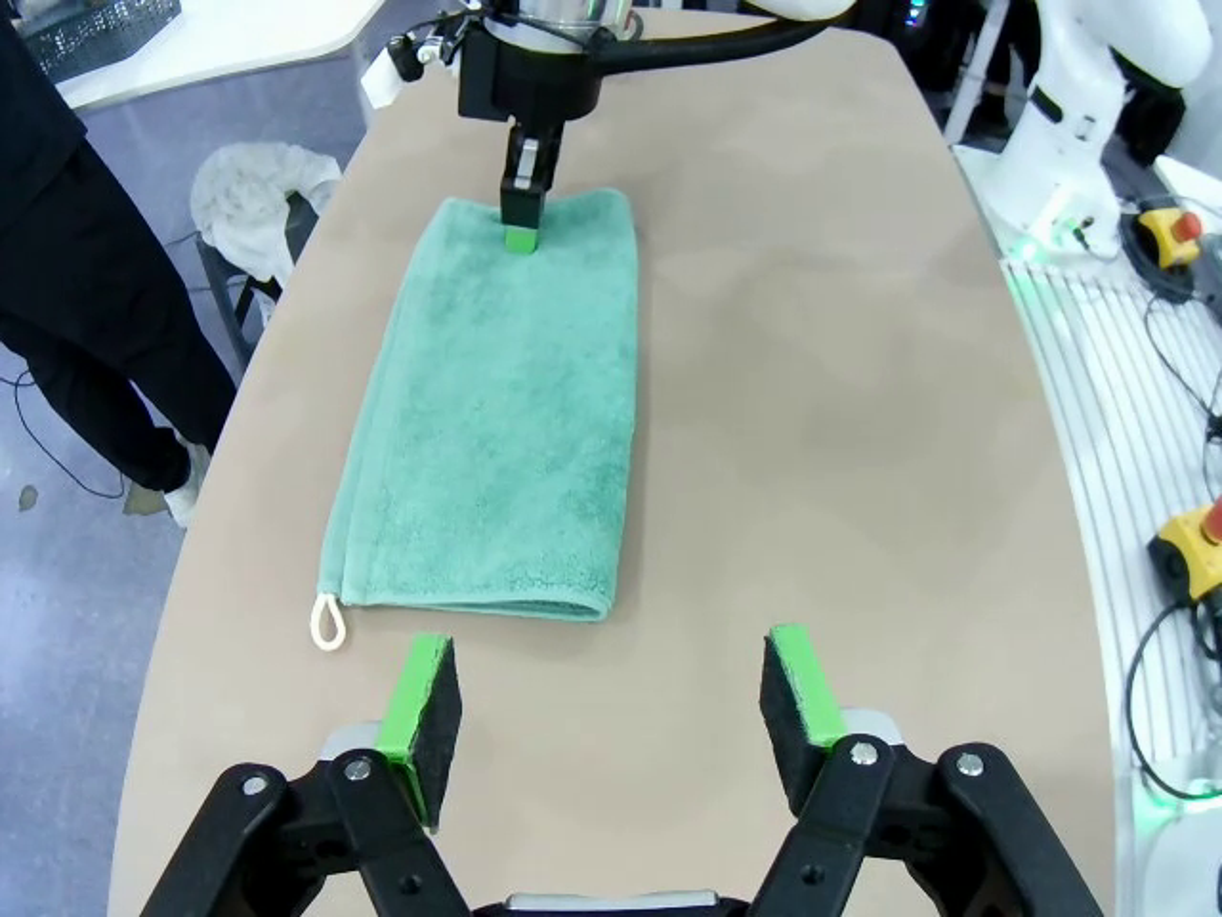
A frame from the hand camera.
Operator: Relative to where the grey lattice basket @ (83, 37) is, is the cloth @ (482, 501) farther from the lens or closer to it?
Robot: Closer.
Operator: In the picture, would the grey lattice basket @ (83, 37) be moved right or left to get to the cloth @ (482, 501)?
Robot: Right.
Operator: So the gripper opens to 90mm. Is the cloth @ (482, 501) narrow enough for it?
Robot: Nope.
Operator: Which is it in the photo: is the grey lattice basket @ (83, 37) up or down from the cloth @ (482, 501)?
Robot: Up.
